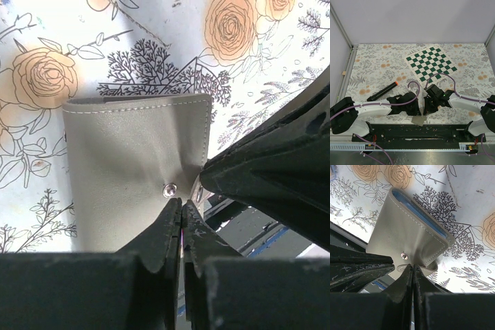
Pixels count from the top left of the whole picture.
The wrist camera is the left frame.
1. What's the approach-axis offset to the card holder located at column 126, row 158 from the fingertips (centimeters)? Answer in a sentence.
In the gripper's forward direction, the gap from the tips to the card holder located at column 126, row 158 measures 1.4 centimeters.
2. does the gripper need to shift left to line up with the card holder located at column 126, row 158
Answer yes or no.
yes
